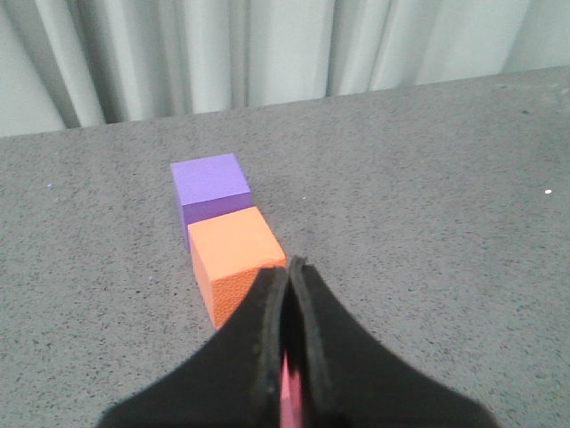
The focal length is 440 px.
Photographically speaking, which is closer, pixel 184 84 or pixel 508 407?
pixel 508 407

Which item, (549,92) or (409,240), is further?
(549,92)

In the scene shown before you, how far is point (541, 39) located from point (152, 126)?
62.9 centimetres

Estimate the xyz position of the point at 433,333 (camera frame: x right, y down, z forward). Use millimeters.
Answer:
(118, 111, 351)

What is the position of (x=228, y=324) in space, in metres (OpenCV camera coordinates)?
(-0.011, 0.026, 0.087)

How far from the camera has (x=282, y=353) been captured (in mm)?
94

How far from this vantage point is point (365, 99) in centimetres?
63.5

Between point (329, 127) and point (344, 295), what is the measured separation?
26.5 cm

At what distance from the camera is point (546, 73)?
0.72 m

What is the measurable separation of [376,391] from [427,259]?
0.37 meters

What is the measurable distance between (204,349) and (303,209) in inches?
14.98

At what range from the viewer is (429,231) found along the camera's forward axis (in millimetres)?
438

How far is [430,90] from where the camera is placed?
26.17 inches

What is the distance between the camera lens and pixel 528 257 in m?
0.42

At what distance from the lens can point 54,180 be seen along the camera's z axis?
47.3 cm

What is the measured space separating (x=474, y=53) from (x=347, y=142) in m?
0.30

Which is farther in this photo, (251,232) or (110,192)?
(110,192)

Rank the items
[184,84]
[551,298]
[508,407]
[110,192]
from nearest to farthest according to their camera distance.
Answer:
[508,407]
[551,298]
[110,192]
[184,84]

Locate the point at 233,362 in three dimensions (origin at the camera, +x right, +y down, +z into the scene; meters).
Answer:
(-0.009, 0.028, 0.072)

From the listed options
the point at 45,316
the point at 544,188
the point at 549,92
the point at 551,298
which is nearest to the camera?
the point at 45,316

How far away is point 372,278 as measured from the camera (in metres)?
0.39

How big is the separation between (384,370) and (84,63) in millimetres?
549

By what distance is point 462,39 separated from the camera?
2.193ft
